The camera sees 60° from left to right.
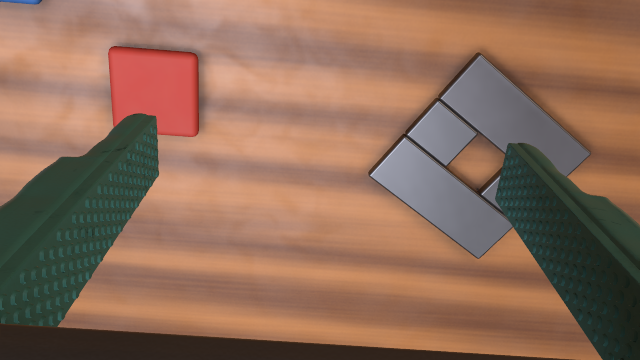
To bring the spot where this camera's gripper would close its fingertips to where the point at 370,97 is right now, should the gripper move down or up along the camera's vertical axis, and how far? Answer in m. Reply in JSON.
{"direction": "up", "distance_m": 0.050}

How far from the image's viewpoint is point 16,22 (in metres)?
0.367

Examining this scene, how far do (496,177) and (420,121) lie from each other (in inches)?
2.89

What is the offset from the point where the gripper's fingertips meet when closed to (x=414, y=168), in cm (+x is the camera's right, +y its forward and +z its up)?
(6.4, 19.4, 0.0)

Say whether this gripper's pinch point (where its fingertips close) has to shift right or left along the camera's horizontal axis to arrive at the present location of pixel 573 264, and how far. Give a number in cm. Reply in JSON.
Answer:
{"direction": "right", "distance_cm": 6.4}

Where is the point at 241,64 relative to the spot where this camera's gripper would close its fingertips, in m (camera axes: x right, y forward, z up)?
(-0.058, 0.171, 0.071)

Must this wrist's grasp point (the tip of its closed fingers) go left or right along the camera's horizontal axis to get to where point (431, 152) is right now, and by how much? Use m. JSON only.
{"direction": "right", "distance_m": 0.076}

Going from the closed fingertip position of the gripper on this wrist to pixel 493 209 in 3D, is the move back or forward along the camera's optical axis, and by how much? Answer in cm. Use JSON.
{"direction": "forward", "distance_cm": 20.7}

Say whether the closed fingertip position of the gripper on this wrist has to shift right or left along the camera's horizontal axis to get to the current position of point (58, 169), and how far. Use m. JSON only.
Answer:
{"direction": "left", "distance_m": 0.075}

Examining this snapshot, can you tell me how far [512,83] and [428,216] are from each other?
113mm

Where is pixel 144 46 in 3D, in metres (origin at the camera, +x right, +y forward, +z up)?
(-0.119, 0.374, 0.090)

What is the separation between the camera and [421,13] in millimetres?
366

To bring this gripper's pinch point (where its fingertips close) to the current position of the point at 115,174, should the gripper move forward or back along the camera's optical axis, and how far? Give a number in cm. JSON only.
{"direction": "back", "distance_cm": 4.8}

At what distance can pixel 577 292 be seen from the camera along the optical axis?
0.484 feet

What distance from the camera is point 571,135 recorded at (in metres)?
0.393

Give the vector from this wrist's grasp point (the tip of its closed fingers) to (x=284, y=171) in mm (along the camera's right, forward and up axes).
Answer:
(-31, 203, -2)

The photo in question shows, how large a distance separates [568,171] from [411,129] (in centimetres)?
12.1

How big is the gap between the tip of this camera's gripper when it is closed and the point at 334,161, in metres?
0.200

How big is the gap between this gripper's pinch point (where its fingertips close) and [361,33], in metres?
0.188

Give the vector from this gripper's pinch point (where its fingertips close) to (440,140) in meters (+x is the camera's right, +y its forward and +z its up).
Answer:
(0.081, 0.185, 0.020)
